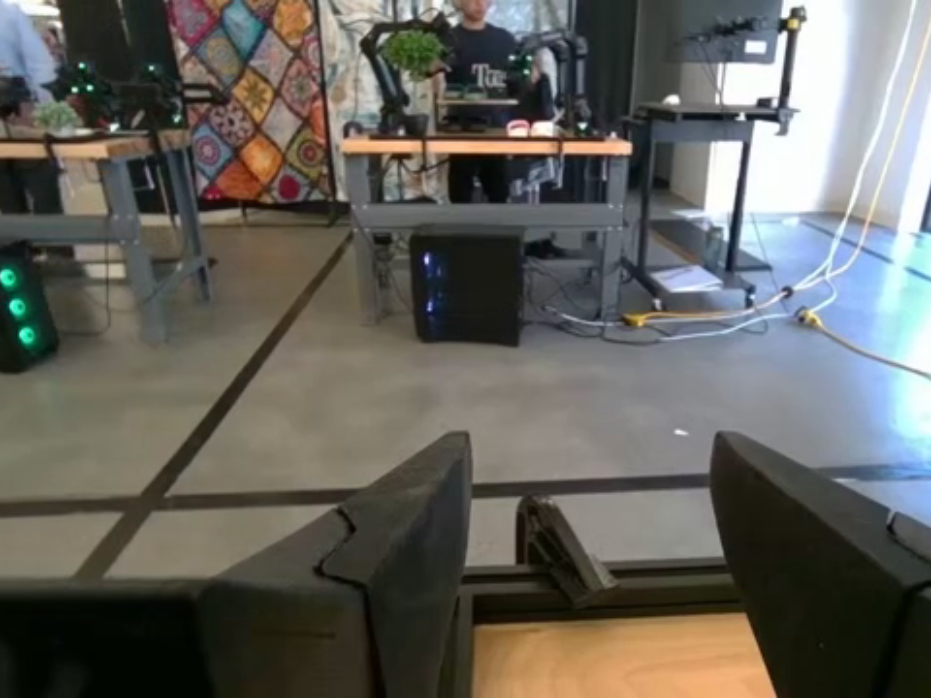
How far should the hand move laterally to line up with the wood plank seen at 681,658?
[A] right by 57 mm
[B] left by 57 mm
A
Along the approach direction, how far is the wood plank seen at 681,658 past the fingertips?
[A] 128 mm
[B] 244 mm
[C] 464 mm
A
In camera terms, does the TCP go up or down to point at the wood plank seen at 681,658?
[A] down
[B] up
A
